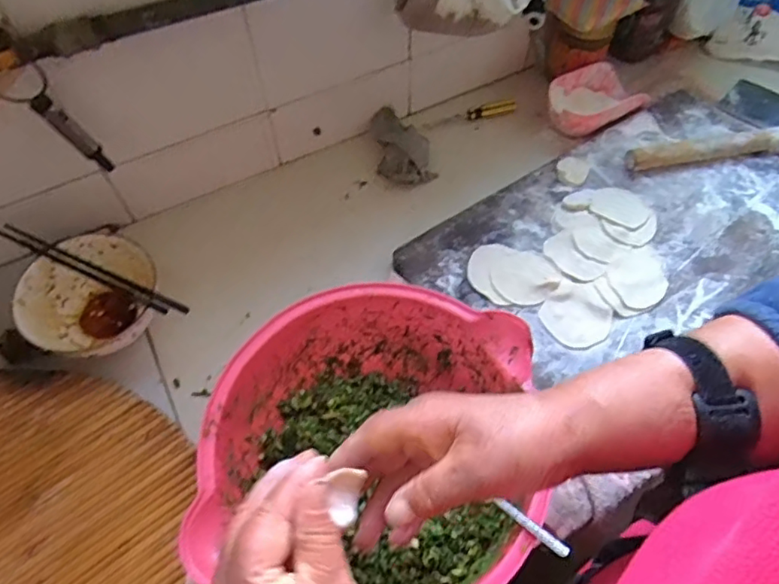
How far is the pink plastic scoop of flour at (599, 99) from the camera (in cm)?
77.5
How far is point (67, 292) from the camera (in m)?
0.567
